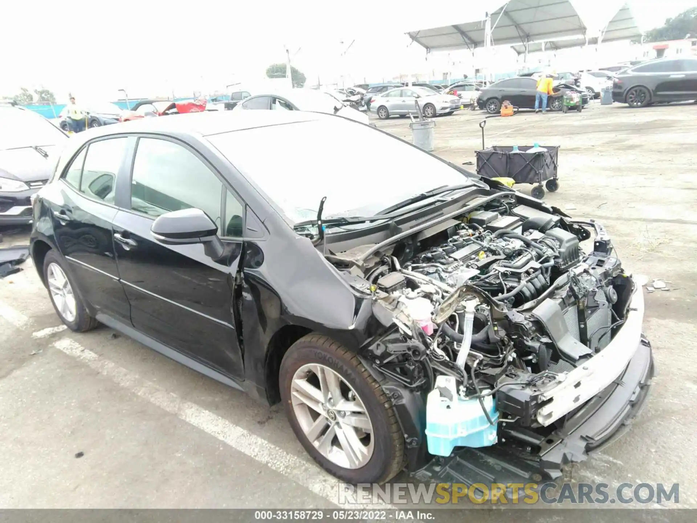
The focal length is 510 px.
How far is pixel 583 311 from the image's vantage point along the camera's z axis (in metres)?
2.70

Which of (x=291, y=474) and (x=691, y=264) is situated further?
(x=691, y=264)

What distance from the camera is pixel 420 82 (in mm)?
47781

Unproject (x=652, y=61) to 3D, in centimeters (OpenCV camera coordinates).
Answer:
(1081, -711, 1798)

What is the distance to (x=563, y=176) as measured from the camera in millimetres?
9062

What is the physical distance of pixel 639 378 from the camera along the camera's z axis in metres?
2.69

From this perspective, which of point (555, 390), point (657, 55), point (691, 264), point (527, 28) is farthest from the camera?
point (657, 55)

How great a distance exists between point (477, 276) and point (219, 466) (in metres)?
1.75

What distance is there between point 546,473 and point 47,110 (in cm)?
3643

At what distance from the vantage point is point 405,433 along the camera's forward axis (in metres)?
2.21

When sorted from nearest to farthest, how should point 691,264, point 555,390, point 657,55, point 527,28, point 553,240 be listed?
1. point 555,390
2. point 553,240
3. point 691,264
4. point 527,28
5. point 657,55

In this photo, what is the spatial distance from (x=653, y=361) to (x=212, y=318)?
8.39 ft

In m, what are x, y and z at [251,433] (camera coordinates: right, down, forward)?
(-0.58, 1.03, 3.03)

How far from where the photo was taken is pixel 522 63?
51500 mm

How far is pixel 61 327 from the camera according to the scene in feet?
15.2

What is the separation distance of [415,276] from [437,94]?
23.4 meters

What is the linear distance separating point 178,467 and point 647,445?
8.39 ft

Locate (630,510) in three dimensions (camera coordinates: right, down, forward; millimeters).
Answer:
(1298, 1146, 2332)

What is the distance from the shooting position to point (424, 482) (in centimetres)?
254

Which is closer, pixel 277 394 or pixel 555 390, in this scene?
pixel 555 390

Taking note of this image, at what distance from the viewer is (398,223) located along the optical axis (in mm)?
2887

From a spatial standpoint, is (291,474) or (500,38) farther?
(500,38)

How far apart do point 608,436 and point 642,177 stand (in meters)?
7.56
